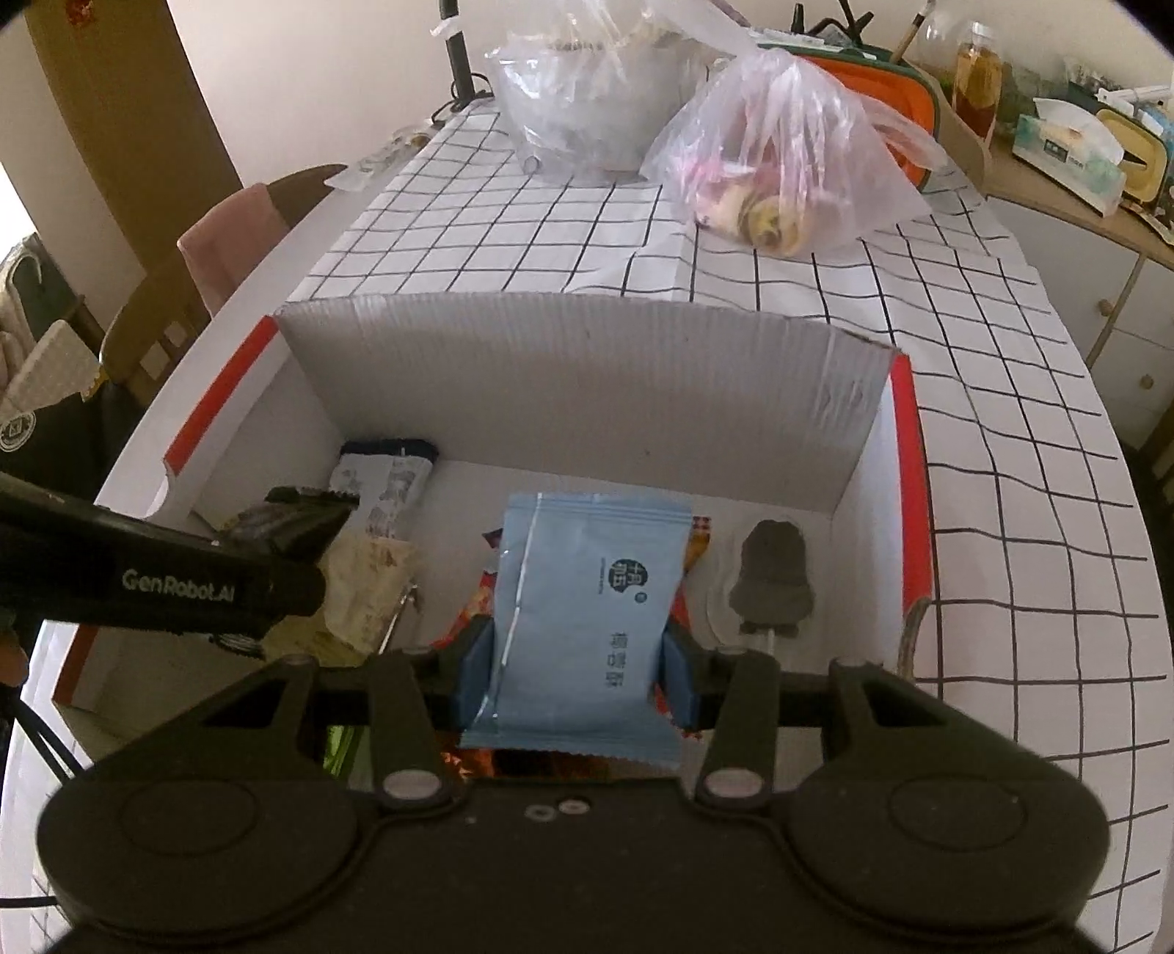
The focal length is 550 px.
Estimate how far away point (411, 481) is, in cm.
26.6
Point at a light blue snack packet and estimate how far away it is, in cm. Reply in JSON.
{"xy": [588, 602], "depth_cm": 13.2}
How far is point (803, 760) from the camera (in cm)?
16.5
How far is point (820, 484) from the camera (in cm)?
22.4
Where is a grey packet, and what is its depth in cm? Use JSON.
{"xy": [775, 580], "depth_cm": 22.3}
